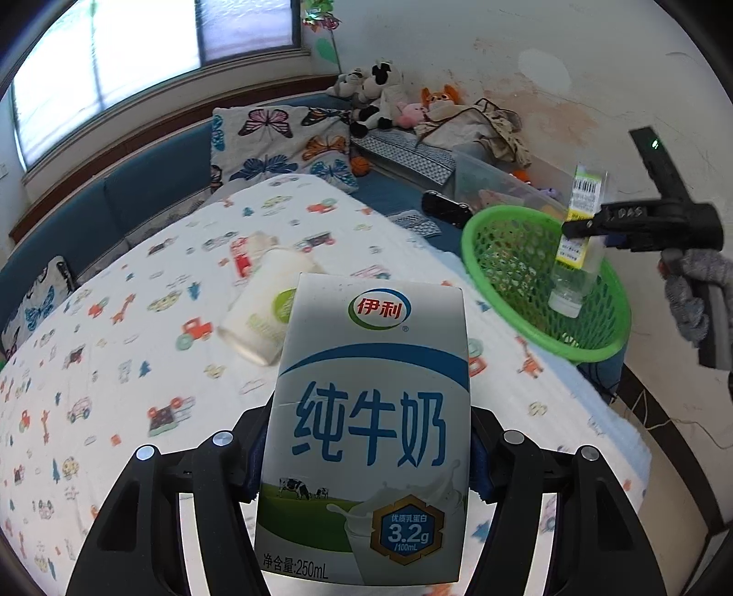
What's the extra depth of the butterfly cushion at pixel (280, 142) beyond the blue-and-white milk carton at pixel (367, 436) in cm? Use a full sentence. In this image, the butterfly cushion at pixel (280, 142) is behind the blue-and-white milk carton at pixel (367, 436) by roughly 82.6 centimetres.
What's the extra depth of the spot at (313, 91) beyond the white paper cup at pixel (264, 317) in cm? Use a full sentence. In this image, the spot at (313, 91) is behind the white paper cup at pixel (264, 317) by roughly 96.4 centimetres.
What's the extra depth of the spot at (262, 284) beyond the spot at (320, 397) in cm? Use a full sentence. In this image, the spot at (262, 284) is behind the spot at (320, 397) by roughly 12.5 centimetres.
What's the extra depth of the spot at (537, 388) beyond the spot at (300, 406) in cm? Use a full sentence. In this image, the spot at (537, 388) is behind the spot at (300, 406) by roughly 12.8 centimetres.
